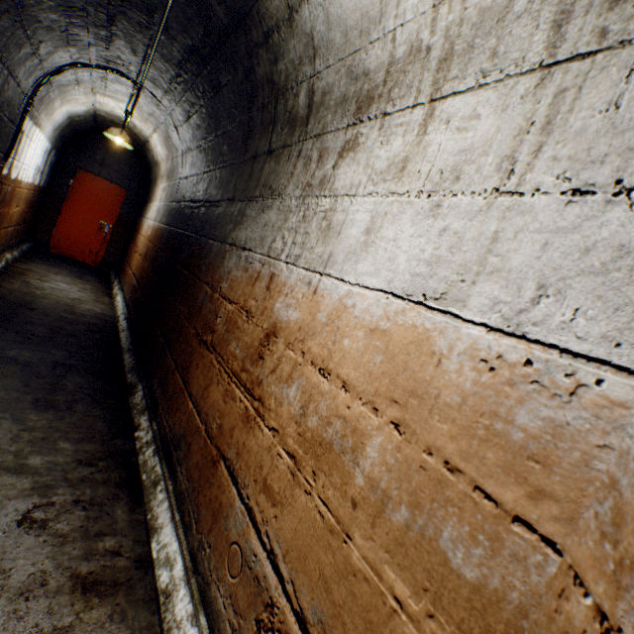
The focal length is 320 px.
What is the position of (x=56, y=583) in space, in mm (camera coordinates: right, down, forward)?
(-1072, 1100, 1307)

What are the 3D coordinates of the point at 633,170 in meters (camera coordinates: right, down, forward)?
(0.62, -0.29, 0.62)

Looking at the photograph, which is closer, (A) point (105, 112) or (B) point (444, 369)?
(B) point (444, 369)

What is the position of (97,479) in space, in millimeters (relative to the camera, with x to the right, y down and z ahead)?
(-1301, 966, 1879)

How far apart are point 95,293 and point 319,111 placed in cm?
571

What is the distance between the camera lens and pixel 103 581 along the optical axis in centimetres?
138

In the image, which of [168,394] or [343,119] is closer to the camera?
[343,119]

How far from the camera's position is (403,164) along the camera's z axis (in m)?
1.12

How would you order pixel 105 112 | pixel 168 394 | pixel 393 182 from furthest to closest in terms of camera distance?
pixel 105 112 → pixel 168 394 → pixel 393 182

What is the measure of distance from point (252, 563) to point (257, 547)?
6 centimetres

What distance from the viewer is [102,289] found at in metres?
6.16

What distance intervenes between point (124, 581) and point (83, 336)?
314 centimetres

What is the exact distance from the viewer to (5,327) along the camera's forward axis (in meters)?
3.18

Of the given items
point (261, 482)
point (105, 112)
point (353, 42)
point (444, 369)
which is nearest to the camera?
point (444, 369)

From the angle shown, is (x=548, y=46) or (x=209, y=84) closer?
(x=548, y=46)

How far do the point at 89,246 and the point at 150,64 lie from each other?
6.09 m

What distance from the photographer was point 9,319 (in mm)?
3381

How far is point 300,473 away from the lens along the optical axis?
1081 mm

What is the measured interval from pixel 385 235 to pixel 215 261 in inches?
64.5

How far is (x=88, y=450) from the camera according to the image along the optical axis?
2072mm

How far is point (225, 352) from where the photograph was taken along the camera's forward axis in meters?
1.80

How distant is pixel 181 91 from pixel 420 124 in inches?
133

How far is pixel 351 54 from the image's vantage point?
4.74 feet
